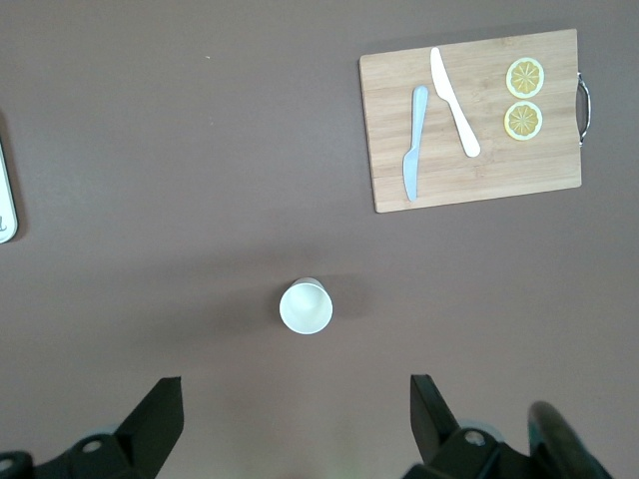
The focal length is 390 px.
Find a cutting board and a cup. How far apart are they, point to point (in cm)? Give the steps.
Cutting board: pixel (511, 167), depth ≈ 61.4 cm
Cup: pixel (305, 304), depth ≈ 57.6 cm
Difference across the image ≈ 39.2 cm
Depth difference = 61.4 - 57.6 = 3.8 cm
Straight-line distance = sqrt(difference across the image^2 + depth difference^2) = sqrt(39.2^2 + 3.8^2) = 39.4 cm
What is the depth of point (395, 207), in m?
0.619
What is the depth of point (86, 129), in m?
0.597
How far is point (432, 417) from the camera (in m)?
0.117
